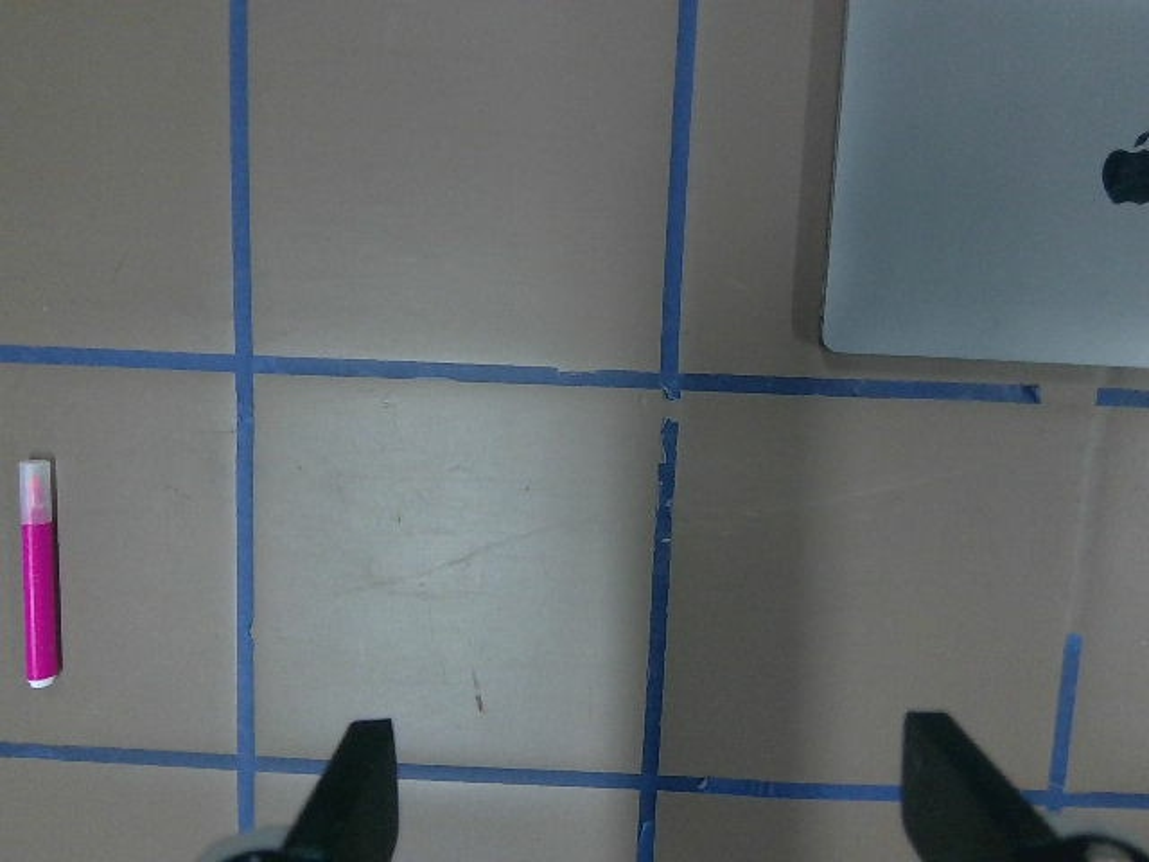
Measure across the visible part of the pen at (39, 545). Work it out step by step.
True size ~ 13.3 cm
Edge pixels: (36, 458), (44, 684)
Size in the image = sqrt((44 - 36)**2 + (684 - 458)**2) = 226 px
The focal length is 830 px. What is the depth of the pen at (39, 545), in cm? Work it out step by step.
Distance from the camera = focal length * true size / size in the image = 830 * 13.3 / 226 = 48.8 cm
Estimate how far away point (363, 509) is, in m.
0.480
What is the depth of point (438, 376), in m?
0.469
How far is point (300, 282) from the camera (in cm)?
46.4
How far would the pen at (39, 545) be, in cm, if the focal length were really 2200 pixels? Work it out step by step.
Distance from the camera = focal length * true size / size in the image = 2200 * 13.3 / 226 = 129.5 cm
